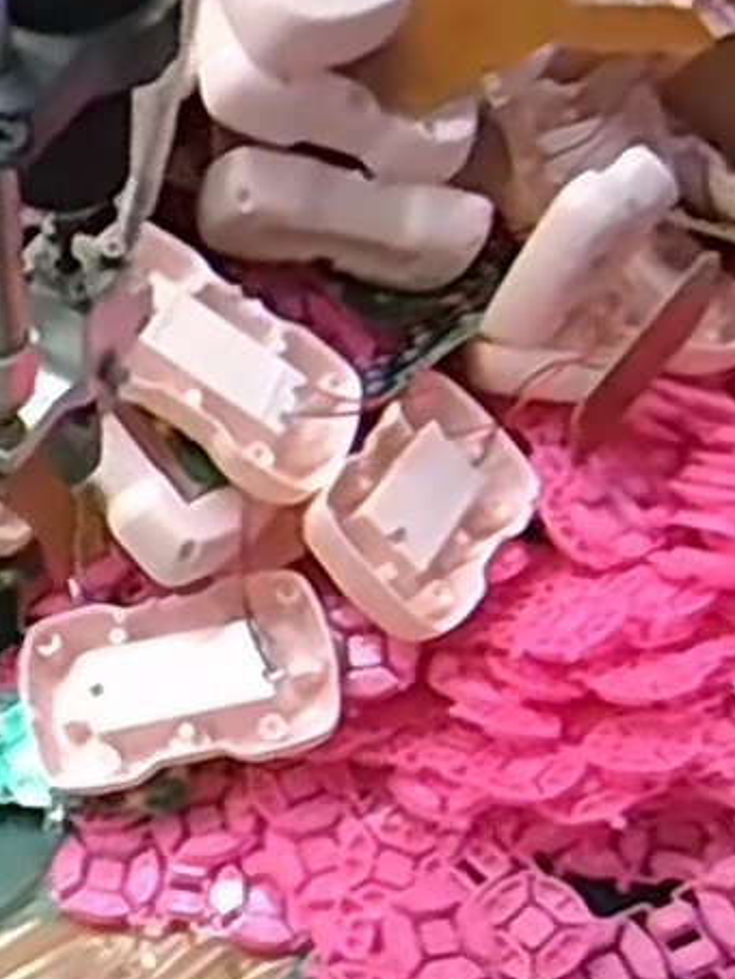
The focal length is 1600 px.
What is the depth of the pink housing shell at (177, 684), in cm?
45.4
